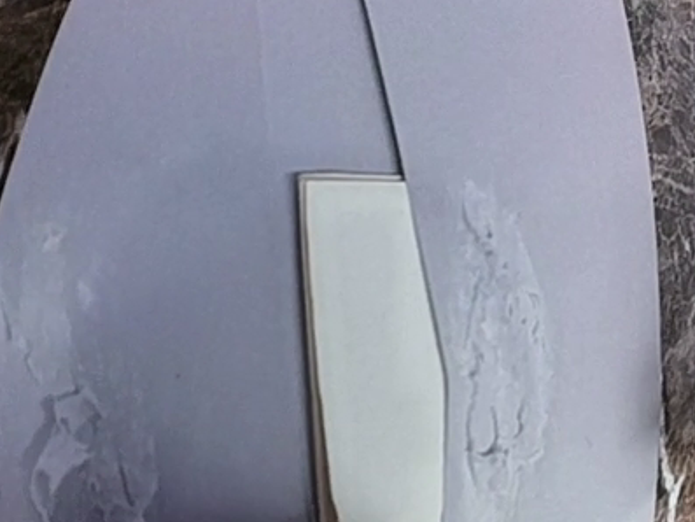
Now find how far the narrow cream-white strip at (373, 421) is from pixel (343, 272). Straight line: 2.7 cm.
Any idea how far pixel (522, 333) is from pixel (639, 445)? Roughly 6.3 cm.
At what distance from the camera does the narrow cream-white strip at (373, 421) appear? About 10.3 cm from the camera.
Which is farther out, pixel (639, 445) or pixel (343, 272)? Pixel (639, 445) is farther.
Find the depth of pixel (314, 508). It's roughly 9.6 cm from the lens.
